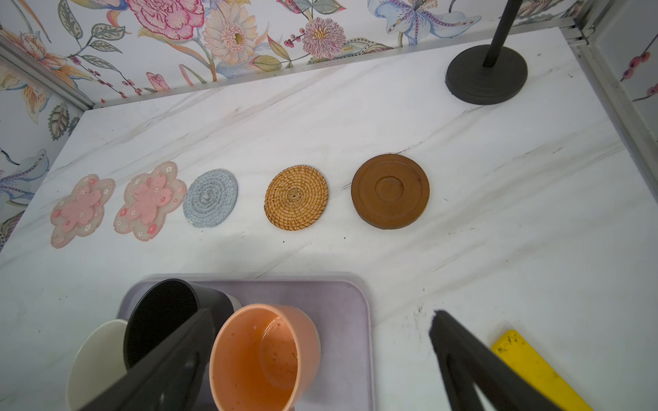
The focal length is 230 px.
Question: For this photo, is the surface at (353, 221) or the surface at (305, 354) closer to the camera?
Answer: the surface at (305, 354)

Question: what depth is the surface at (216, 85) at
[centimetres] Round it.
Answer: approx. 57 cm

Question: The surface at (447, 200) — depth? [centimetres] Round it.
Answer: approx. 32 cm

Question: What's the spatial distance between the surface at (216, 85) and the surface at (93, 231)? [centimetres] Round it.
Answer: approx. 39 cm

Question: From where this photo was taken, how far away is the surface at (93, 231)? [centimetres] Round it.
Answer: approx. 45 cm

